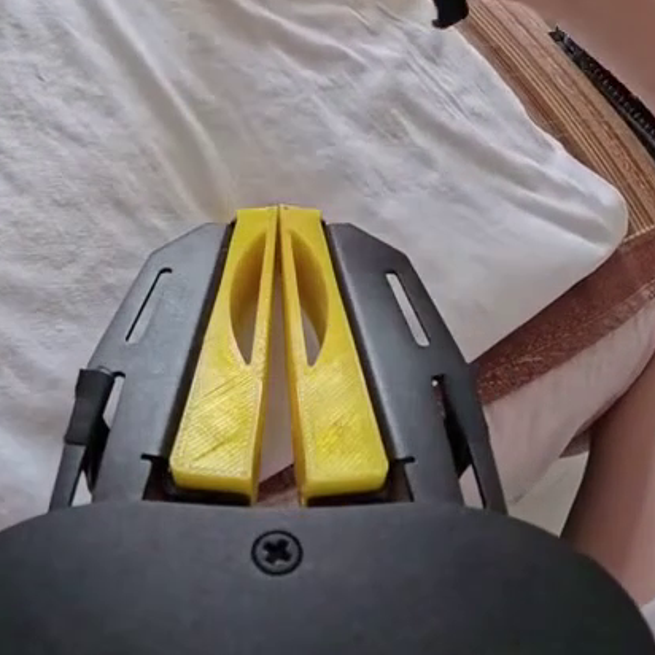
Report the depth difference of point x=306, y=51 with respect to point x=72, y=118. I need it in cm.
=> By about 12 cm.
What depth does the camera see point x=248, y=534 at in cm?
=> It's 6 cm away.
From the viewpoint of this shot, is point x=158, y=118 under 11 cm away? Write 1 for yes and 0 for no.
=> 0
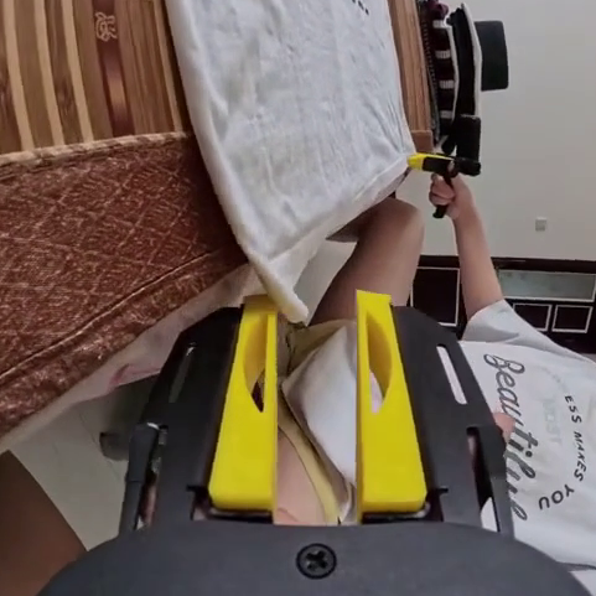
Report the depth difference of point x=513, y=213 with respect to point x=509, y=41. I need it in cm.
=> By about 67 cm.
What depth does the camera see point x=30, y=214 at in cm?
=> It's 9 cm away.
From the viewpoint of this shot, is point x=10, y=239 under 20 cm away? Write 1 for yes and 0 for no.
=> 1
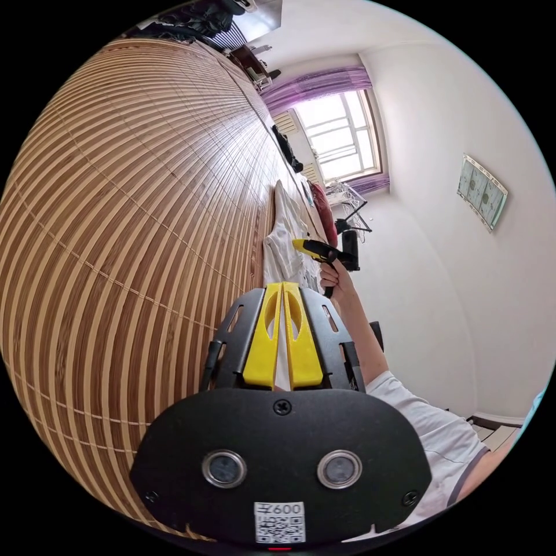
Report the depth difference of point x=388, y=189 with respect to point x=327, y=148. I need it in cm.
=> By about 55 cm.
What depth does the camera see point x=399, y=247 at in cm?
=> It's 314 cm away.
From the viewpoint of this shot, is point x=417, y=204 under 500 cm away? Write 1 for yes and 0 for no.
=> 1
